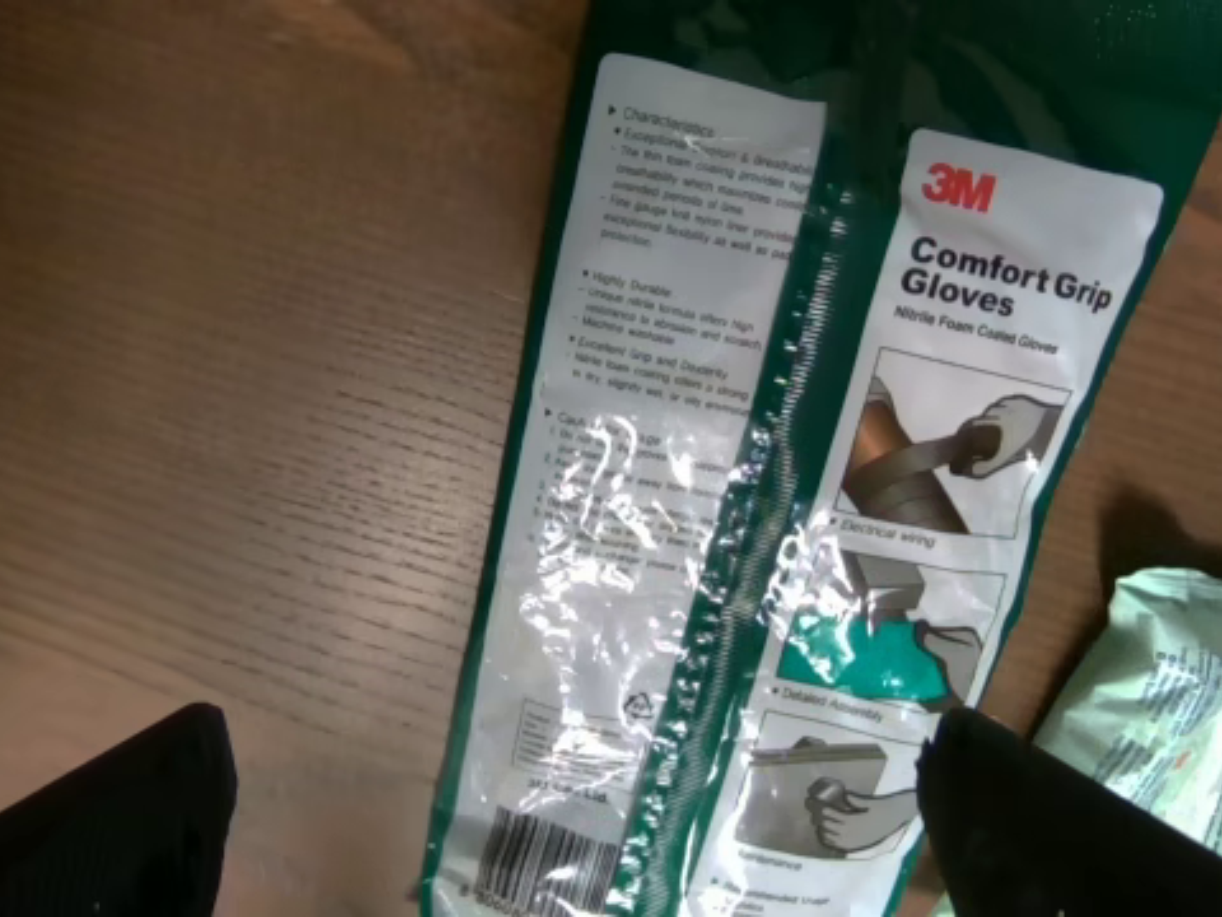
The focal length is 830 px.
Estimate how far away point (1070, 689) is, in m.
0.215
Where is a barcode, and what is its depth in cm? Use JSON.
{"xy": [546, 874], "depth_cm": 22.9}
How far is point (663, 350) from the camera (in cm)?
18.9
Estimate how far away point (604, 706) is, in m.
0.214
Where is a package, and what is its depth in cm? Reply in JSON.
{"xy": [874, 182], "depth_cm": 17.8}
